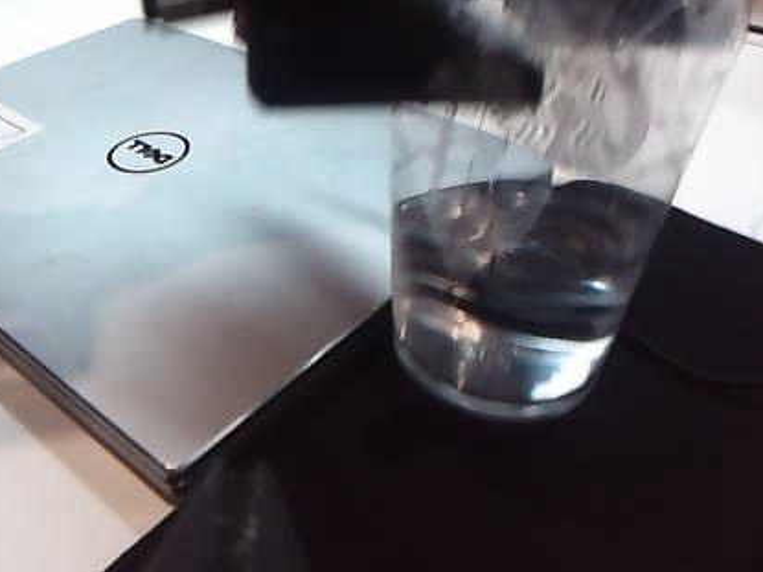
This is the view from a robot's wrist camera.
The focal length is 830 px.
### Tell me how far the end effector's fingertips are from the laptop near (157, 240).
About 25.8 cm.

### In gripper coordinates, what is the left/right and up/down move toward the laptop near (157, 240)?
Left by 6.4 cm, then down by 12.3 cm.

